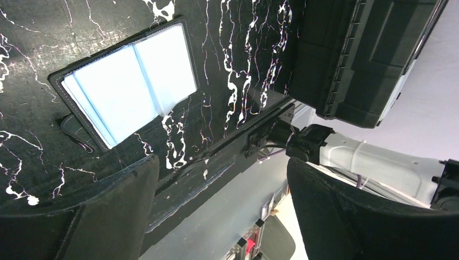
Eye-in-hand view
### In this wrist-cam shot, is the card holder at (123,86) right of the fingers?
No.

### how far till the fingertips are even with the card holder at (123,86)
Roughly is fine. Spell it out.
Twelve centimetres.

